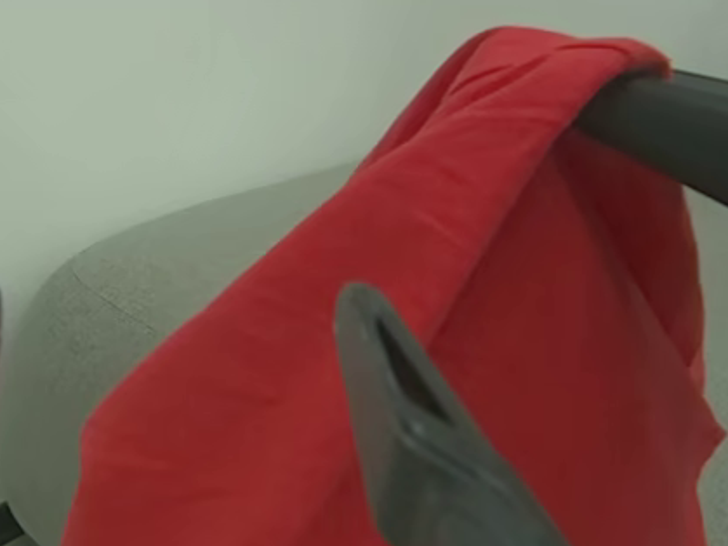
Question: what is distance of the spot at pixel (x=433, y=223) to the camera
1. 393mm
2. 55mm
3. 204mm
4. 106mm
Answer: 3.

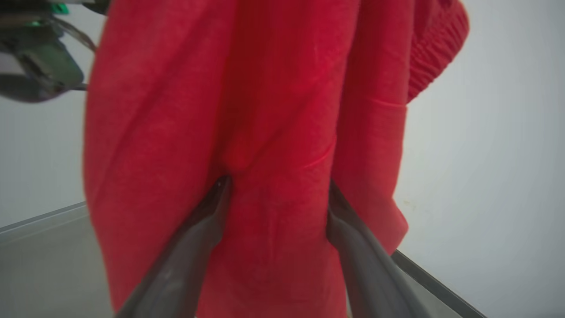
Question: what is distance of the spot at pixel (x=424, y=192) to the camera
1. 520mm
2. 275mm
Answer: 1.

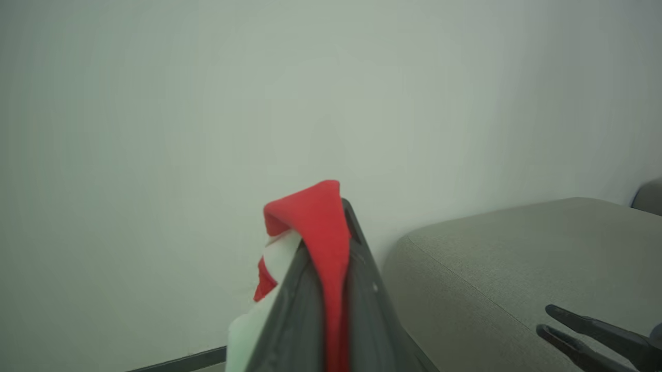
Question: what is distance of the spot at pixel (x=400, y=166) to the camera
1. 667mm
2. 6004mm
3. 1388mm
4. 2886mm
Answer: 1.

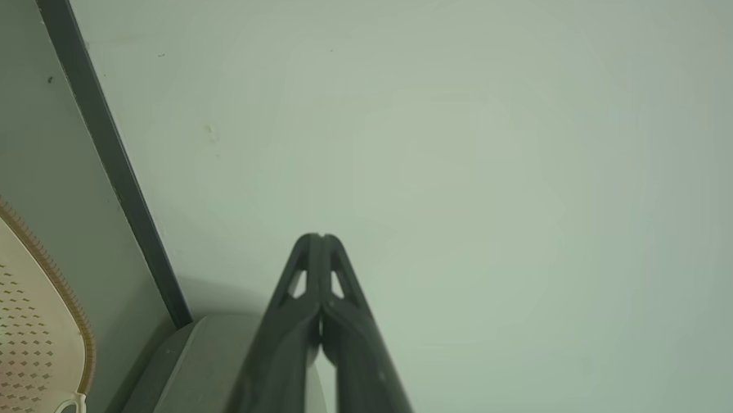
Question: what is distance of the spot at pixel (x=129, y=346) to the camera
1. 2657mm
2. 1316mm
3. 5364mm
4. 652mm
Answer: 4.

